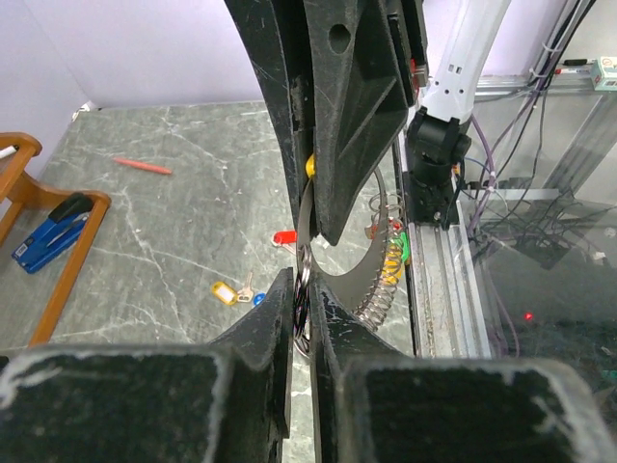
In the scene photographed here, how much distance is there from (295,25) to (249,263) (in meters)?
0.47

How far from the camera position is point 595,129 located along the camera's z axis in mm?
715

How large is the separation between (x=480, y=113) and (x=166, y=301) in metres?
0.71

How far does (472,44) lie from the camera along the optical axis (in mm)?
455

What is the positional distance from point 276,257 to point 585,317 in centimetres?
44.6

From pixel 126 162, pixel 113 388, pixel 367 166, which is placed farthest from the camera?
pixel 126 162

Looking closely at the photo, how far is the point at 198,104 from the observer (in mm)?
846

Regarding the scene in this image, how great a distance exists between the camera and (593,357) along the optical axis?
479 millimetres

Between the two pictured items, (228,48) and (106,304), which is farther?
(228,48)

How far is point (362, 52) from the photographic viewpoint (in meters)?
0.16

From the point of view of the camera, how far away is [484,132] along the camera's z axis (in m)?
0.76

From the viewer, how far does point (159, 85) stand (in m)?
0.86

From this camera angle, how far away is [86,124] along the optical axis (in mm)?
842

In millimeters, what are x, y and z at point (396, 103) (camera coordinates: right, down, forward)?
(43, -63, 181)

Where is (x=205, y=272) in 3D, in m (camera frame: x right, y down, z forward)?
(-0.161, 0.061, 0.599)

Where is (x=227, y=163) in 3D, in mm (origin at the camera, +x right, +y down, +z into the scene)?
(-156, -136, 732)

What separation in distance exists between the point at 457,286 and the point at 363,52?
457 millimetres

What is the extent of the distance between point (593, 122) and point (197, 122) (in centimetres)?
79.8

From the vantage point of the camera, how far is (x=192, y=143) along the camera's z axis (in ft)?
2.54

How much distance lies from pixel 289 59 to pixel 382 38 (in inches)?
1.53

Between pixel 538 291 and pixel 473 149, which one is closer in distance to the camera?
pixel 538 291

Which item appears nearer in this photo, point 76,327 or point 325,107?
point 325,107

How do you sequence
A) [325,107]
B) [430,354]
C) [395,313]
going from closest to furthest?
[325,107], [430,354], [395,313]
